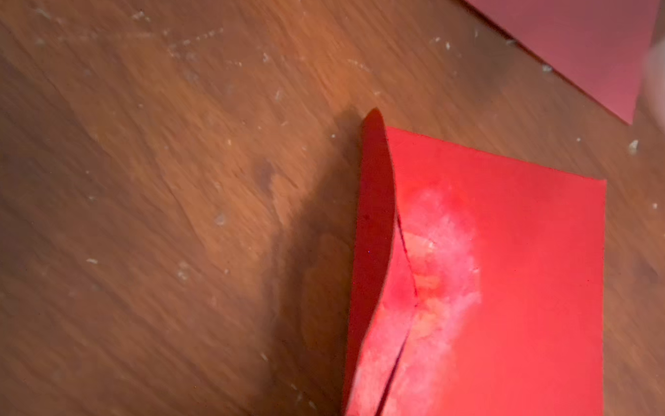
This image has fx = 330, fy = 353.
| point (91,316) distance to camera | 89 mm. |
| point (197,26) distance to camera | 109 mm. |
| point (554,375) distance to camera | 122 mm. |
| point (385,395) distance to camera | 102 mm. |
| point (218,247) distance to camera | 99 mm. |
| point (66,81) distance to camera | 98 mm. |
